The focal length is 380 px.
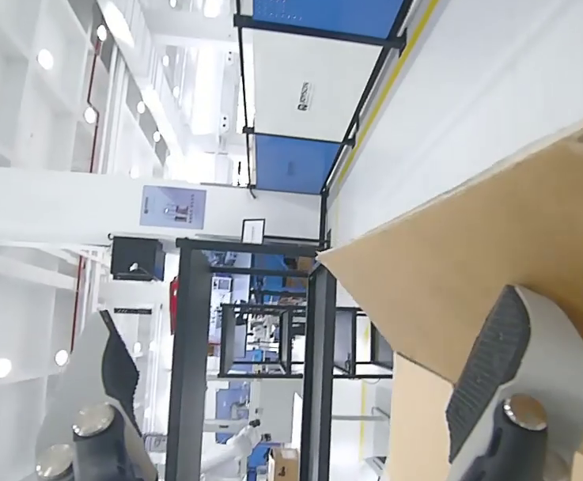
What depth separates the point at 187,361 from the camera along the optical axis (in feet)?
2.80

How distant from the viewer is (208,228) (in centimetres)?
336.3

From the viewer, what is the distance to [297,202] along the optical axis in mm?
3319

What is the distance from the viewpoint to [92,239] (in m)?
3.49

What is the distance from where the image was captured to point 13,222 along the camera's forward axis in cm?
357.3
